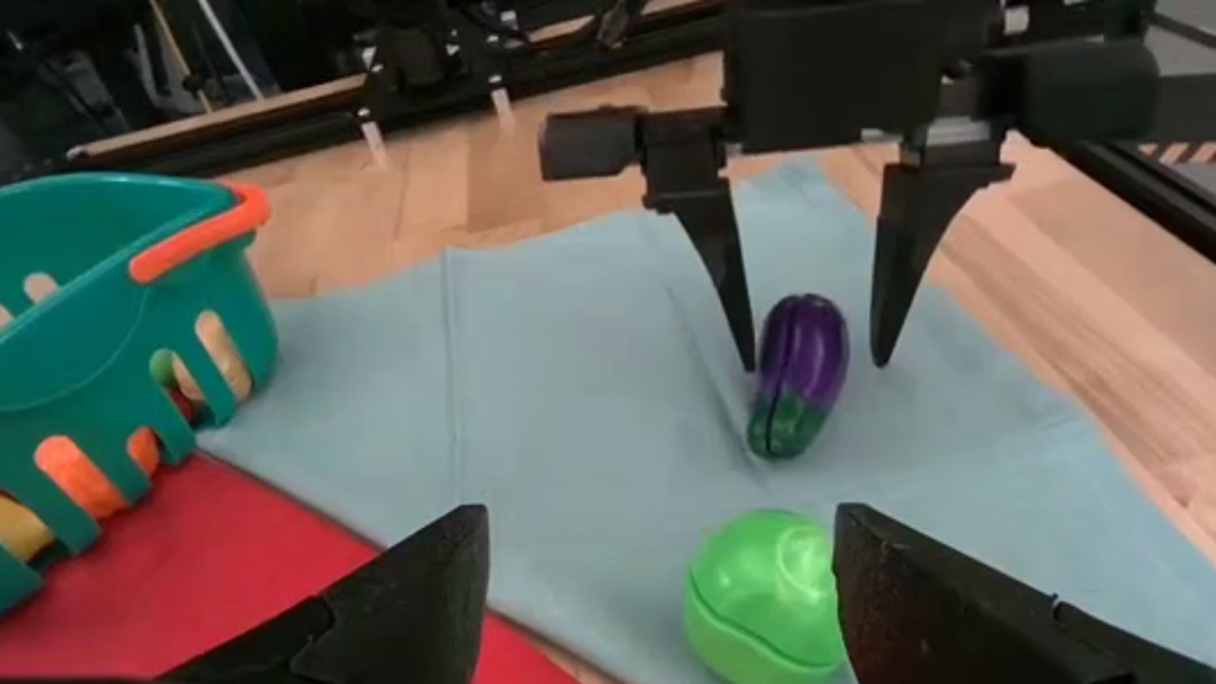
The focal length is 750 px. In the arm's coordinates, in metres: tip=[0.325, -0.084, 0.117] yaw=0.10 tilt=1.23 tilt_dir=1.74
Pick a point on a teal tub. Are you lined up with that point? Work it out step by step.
Teal tub: pixel (47, 363)
Going straight down, the gripper lands: below the image
Error right in the image ≈ -0.216 m
Error up in the image ≈ 0.139 m
Image right, in the arm's axes = (cos(yaw), sin(yaw)) = (cos(0.10), sin(0.10)) = (0.995, 0.100)
Image up, in the arm's axes = (-sin(yaw), cos(yaw)) = (-0.100, 0.995)
Move = error right × image right + error up × image up = -0.216 × (0.995, 0.100) + 0.139 × (-0.100, 0.995) = (-0.229, 0.117) m
New position = tip + move = (0.325, -0.084) + (-0.229, 0.117) = (0.096, 0.033) m
Distance to move = √((-0.229)² + 0.117²) = 0.257 m
Lined up (within 0.02 m)? 0.257 ≥ 0.02, so no
